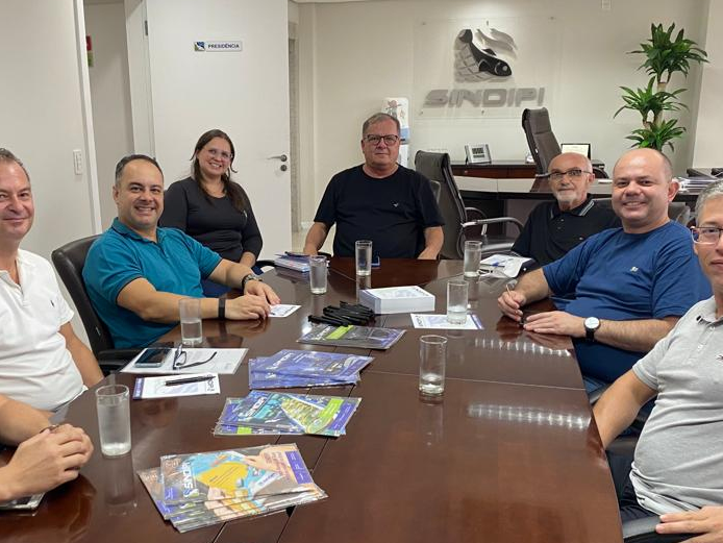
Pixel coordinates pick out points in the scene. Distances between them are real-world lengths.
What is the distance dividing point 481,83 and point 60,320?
7.13 metres

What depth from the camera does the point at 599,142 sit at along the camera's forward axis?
8.59 metres

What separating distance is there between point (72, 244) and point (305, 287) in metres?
0.89

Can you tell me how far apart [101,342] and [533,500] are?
173 cm

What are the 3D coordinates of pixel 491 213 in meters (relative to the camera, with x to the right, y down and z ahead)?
(0.93, -0.41, 5.50)

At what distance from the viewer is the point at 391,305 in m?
2.55

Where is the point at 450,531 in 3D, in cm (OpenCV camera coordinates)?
(14, 41, 117)

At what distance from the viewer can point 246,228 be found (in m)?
3.82

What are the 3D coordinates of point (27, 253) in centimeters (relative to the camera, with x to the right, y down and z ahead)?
(-104, -6, 224)

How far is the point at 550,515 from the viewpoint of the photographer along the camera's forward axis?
1229 mm

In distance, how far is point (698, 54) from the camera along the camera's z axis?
7.91 meters

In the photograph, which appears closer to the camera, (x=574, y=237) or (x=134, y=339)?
(x=134, y=339)

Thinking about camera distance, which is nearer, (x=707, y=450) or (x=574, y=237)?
(x=707, y=450)

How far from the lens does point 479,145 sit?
28.2 ft

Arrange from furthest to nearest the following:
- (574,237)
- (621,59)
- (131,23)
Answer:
1. (621,59)
2. (131,23)
3. (574,237)

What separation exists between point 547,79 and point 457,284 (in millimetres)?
6706

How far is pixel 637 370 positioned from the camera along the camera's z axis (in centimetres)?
192

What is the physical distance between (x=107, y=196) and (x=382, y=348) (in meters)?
3.67

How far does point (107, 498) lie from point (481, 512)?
2.08ft

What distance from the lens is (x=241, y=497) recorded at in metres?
1.23

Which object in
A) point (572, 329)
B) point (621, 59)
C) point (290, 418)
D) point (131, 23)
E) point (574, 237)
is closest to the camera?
point (290, 418)

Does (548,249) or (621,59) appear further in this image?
(621,59)

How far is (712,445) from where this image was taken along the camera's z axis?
1.63 meters
